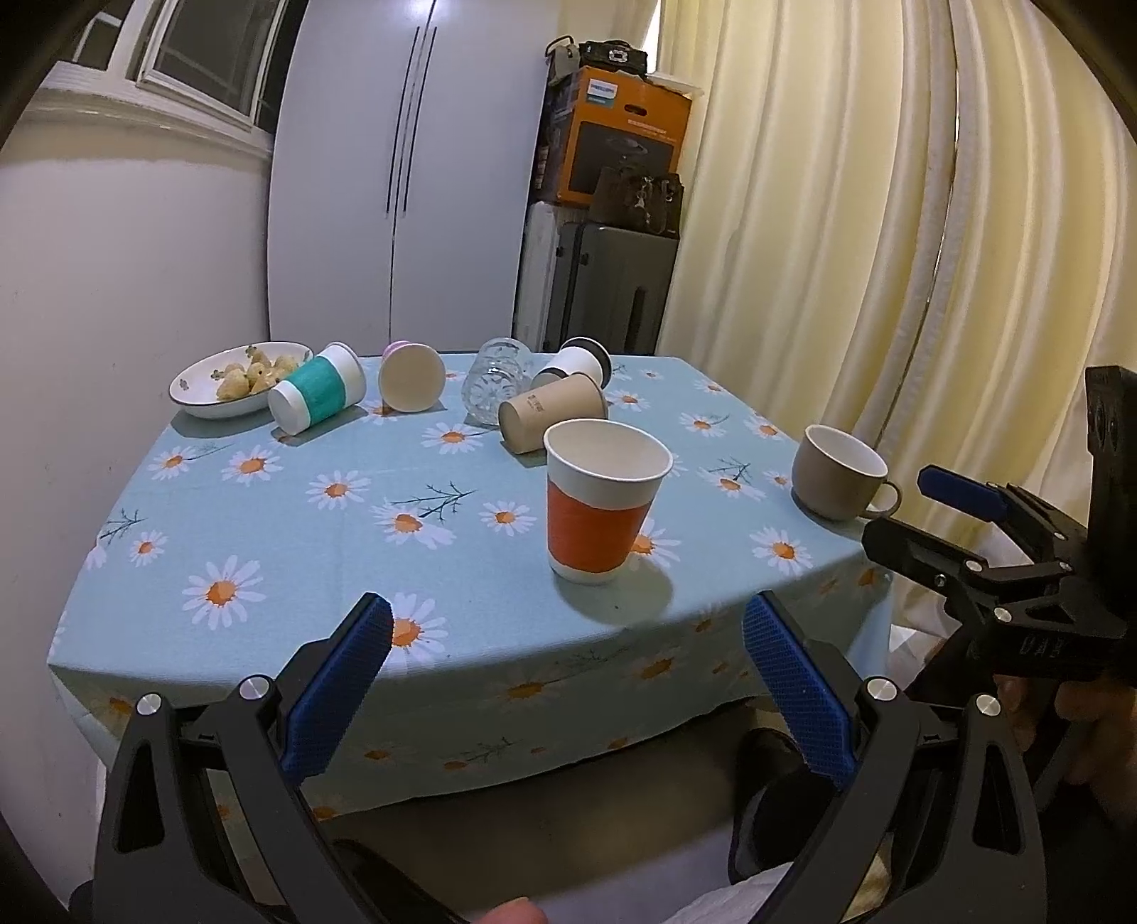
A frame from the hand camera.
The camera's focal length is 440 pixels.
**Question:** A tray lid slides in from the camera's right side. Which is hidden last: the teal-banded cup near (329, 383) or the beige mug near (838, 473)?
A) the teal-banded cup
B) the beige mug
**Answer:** A)

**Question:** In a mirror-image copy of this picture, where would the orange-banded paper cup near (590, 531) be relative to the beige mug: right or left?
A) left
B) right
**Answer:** B)

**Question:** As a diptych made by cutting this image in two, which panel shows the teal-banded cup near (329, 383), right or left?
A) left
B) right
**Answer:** A)

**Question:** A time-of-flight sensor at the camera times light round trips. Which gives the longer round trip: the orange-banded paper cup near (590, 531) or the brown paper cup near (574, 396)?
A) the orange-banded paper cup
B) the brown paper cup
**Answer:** B)

